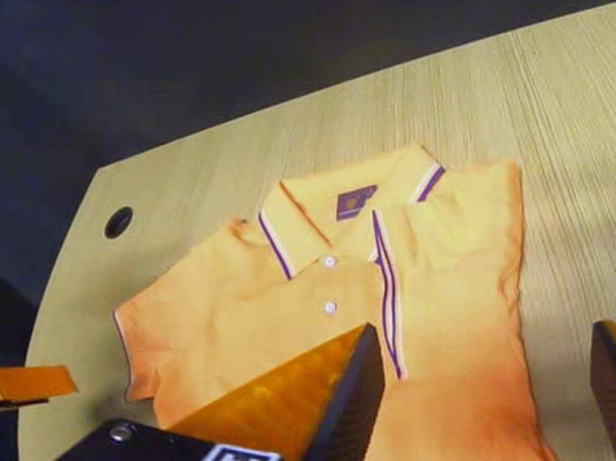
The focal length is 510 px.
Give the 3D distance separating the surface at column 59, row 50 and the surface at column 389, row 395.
~54.9 cm
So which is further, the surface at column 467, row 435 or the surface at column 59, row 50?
the surface at column 59, row 50
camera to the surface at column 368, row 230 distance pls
~37.7 cm
